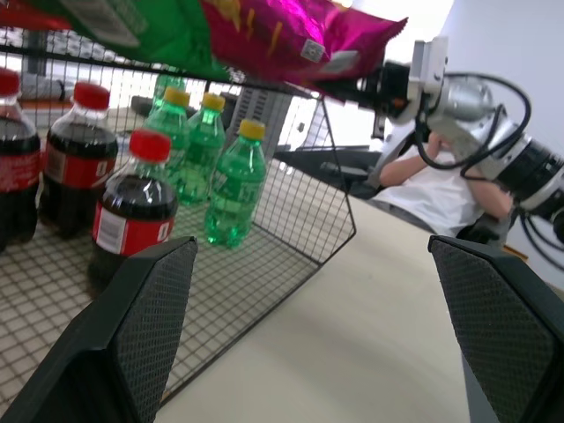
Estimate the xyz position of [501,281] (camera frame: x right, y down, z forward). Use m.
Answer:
(0.046, 0.014, 0.072)

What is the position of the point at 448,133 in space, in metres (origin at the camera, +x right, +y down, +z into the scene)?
(0.181, -0.089, 0.375)

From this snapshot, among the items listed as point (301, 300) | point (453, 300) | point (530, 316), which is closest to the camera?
point (530, 316)

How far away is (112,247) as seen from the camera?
0.905 feet

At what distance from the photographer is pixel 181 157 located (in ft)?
1.467

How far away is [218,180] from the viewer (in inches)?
16.20

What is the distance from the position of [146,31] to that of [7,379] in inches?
9.22

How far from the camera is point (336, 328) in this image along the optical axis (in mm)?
380

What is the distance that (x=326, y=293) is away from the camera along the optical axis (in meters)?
0.430

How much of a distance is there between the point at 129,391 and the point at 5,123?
0.300m

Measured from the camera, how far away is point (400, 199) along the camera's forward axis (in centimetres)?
110.5

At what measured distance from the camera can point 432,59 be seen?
12.93 inches

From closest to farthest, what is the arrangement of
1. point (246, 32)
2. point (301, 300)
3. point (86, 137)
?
point (246, 32) < point (86, 137) < point (301, 300)

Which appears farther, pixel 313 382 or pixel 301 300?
pixel 301 300

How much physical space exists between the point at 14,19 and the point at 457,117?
366mm

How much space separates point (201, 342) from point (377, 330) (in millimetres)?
209

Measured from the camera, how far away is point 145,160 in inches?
10.58

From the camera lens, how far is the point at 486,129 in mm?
362

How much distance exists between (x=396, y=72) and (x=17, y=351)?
39.2 cm

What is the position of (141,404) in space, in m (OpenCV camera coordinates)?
(-0.027, 0.037, 0.066)

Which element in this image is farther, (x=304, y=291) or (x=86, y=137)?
(x=304, y=291)

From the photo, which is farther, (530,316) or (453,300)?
(453,300)

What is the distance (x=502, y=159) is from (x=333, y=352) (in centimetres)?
27.1
